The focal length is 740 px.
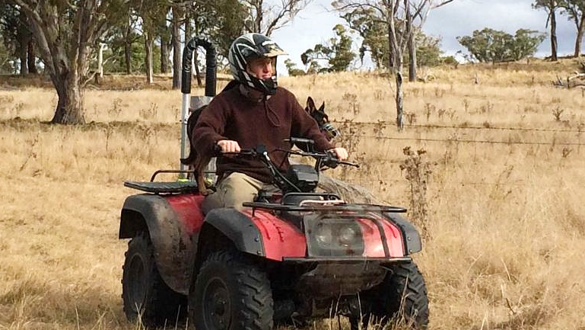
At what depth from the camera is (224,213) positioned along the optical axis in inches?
163

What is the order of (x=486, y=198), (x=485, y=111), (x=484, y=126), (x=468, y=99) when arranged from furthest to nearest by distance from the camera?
1. (x=468, y=99)
2. (x=485, y=111)
3. (x=484, y=126)
4. (x=486, y=198)

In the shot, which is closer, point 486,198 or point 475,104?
point 486,198

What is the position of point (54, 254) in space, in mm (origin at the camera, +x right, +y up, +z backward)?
(-2402, -906, -7473)

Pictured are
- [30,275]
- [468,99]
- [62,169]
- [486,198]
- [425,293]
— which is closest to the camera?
[425,293]

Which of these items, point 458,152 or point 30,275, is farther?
point 458,152

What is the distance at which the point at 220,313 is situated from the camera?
4141 millimetres

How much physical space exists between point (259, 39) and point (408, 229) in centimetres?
153

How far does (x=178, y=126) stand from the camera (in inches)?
834

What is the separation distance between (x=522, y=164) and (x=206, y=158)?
9.54 metres

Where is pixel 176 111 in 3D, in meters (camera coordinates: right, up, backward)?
(-3.96, 1.81, -25.22)

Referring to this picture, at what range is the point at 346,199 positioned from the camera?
797 cm

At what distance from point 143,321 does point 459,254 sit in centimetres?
314

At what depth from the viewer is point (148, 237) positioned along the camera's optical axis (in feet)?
16.9

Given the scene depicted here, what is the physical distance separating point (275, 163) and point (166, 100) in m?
26.7

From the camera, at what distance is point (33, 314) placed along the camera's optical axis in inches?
208

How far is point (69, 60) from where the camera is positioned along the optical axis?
72.6ft

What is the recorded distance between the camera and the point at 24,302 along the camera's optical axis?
5359 mm

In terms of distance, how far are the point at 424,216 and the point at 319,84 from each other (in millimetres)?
32170

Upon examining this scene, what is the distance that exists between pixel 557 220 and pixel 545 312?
11.9ft

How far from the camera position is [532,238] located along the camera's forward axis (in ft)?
24.0

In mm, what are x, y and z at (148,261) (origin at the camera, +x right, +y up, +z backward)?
(-973, -648, -5015)

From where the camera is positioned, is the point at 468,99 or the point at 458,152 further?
the point at 468,99
